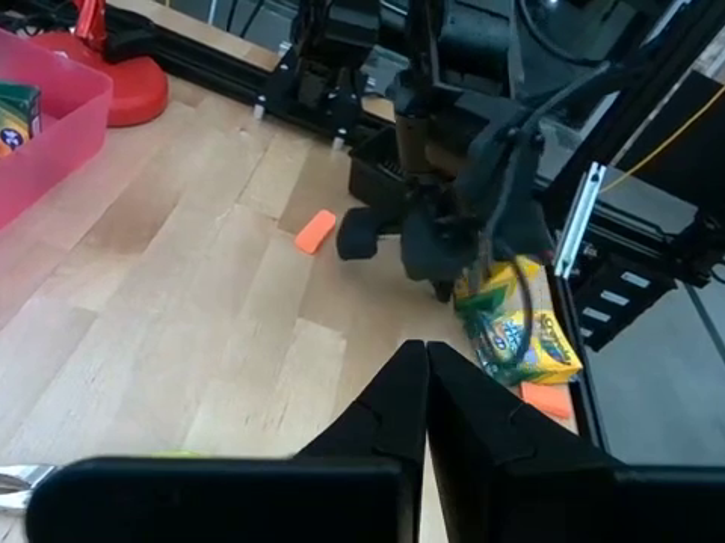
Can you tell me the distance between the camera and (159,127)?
0.54 metres

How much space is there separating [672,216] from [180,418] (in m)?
3.60

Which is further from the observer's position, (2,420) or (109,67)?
(109,67)

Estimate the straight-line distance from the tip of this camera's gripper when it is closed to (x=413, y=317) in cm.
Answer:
36.9

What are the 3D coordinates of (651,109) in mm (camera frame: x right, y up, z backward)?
(342, 192, -566)

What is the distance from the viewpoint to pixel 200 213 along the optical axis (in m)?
0.47

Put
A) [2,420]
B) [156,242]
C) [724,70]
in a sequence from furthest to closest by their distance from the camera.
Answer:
[724,70]
[156,242]
[2,420]

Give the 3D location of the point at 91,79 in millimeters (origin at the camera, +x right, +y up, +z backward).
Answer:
(-247, 176, -452)

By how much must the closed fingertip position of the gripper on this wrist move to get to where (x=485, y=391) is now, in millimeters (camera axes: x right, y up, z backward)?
(7, 1, 31)

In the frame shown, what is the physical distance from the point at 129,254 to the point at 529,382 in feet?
1.24

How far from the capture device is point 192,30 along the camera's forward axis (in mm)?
707

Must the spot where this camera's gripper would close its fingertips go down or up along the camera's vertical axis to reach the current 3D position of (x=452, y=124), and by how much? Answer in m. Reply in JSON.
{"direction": "up", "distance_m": 0.123}

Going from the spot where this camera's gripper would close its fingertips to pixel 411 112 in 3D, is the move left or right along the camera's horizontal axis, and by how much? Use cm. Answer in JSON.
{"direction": "right", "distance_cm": 2.5}

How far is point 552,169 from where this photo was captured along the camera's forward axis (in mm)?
741

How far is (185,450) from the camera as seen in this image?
32.1 centimetres

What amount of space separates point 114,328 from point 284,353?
12.7cm

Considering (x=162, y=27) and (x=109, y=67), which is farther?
(x=162, y=27)

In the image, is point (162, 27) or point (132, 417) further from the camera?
point (162, 27)

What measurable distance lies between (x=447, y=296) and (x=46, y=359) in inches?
13.61

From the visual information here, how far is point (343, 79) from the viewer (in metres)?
0.62

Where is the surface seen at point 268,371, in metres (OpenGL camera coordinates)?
(-0.073, -0.078, -0.381)

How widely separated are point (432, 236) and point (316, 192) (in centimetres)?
21.0

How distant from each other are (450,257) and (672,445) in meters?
1.80

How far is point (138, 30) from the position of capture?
55.4cm

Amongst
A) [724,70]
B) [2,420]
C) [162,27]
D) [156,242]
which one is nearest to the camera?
[2,420]

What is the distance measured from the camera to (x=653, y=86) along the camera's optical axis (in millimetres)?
543

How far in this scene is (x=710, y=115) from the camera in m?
2.95
